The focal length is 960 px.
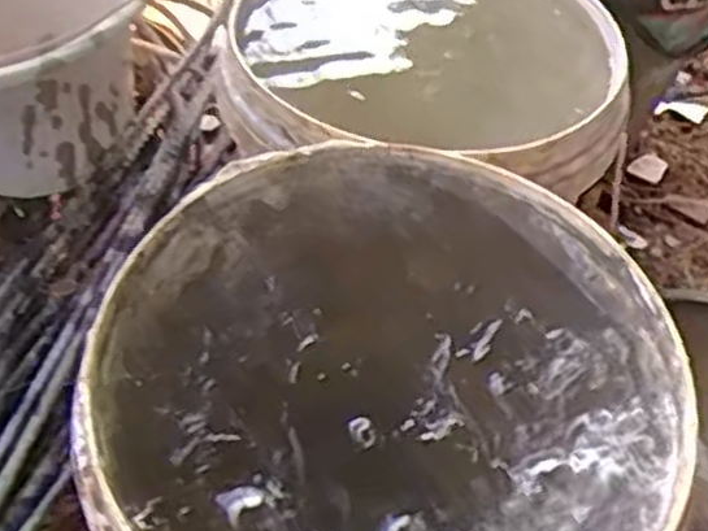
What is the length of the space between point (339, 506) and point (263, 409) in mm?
64

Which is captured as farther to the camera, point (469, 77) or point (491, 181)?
point (469, 77)

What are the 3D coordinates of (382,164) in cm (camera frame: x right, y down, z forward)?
(1.7, -6.1, 57.7)

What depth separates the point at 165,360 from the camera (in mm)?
513

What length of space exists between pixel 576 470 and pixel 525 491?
0.028 m

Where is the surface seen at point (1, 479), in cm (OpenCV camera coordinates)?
(-26.7, 16.2, 73.3)

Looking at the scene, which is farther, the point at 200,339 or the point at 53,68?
the point at 53,68

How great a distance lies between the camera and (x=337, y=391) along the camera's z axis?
54.0 centimetres

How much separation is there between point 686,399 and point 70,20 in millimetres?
715

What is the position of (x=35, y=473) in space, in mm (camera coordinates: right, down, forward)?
(-256, 167, 776)

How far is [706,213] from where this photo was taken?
106.6 cm

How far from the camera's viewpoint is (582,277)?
0.568 metres

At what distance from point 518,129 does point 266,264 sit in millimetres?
346

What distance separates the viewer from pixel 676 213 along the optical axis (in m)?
1.059

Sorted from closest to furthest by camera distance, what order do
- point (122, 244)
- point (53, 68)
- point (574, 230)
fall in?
point (574, 230) < point (53, 68) < point (122, 244)

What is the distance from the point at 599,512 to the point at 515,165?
24.0 cm

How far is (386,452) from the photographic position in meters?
0.507

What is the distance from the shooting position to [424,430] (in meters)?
0.515

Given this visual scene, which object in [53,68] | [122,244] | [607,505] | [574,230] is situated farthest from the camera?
[122,244]

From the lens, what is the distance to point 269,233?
0.584m

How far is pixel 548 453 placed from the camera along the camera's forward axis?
49.1 centimetres

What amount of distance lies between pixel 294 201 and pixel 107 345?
0.480 feet

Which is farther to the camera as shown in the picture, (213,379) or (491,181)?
(491,181)
